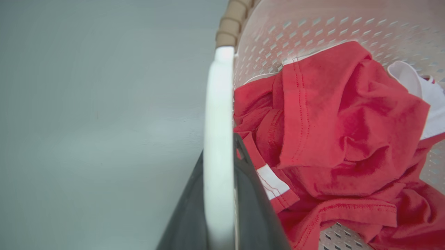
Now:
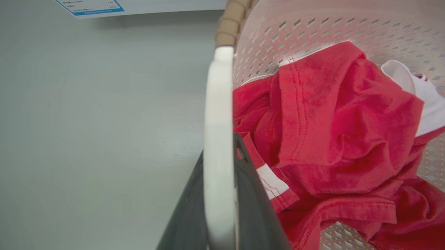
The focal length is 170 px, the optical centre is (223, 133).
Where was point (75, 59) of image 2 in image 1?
[115, 17]
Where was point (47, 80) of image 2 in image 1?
[97, 31]
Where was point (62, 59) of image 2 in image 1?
[107, 18]
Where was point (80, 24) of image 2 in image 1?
out of view
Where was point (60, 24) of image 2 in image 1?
out of view
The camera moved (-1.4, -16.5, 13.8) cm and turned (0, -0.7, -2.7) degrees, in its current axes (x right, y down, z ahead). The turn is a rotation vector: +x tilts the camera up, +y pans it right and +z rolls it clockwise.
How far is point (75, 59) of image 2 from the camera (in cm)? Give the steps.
Same point in image 1: (115, 17)
Lens distortion: too large to triangulate
Depth ≈ 22.9 cm
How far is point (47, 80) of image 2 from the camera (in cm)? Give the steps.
Same point in image 1: (97, 31)
Lens distortion: too large to triangulate
Depth ≈ 22.6 cm
